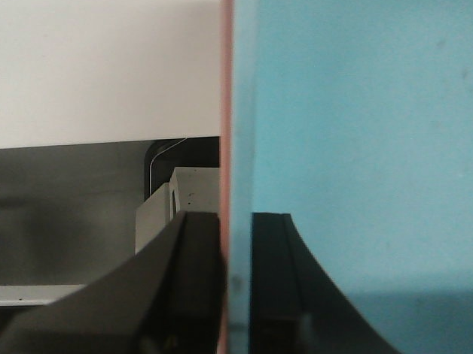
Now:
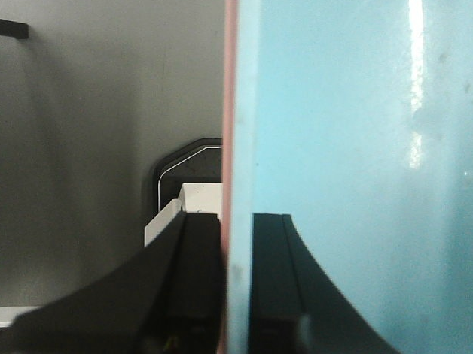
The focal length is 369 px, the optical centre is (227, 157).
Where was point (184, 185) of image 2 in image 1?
[176, 168]
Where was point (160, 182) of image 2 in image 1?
[151, 164]
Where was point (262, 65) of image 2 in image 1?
[256, 38]
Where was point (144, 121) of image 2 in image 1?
hidden
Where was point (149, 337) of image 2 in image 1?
on the gripper
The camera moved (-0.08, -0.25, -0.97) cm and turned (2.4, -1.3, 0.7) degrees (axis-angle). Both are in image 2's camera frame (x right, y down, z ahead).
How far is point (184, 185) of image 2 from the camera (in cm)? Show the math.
Same point in image 1: (176, 168)
Lens distortion: small
Corrected for the turn = (176, 168) rotated by (-2.4, 1.3, -0.7) degrees = (185, 184)
Shift in x = 185 − 184 = 1 px, too small to triangulate
Depth by eye ≈ 111.6 cm
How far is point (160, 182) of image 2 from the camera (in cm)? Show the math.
Same point in image 1: (151, 164)
Lens distortion: small
Corrected for the turn = (151, 164) rotated by (-2.4, 1.3, -0.7) degrees = (160, 180)
Shift in y = 180 − 182 = -2 px, too small to triangulate
Depth by eye ≈ 116.9 cm
